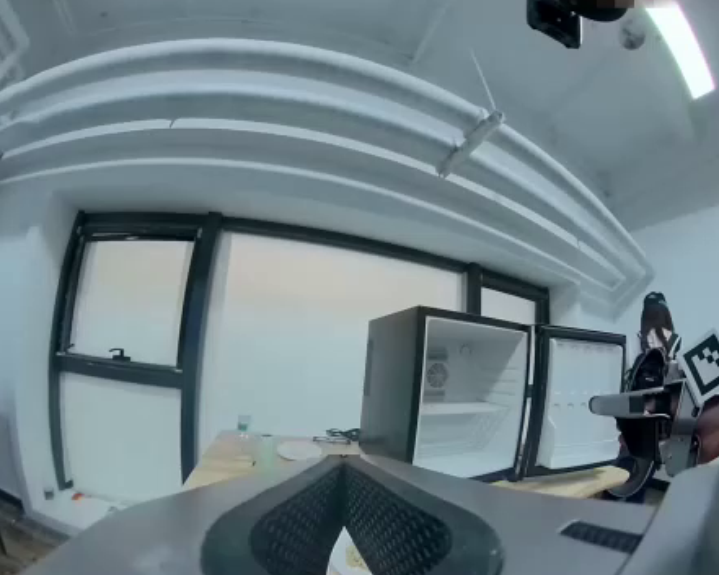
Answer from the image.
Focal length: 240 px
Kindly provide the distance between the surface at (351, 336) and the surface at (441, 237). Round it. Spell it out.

thirty inches

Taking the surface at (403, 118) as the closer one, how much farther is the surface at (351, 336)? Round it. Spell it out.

sixteen inches

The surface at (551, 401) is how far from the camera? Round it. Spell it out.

twenty-three inches

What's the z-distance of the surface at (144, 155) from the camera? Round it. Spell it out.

thirty-five inches

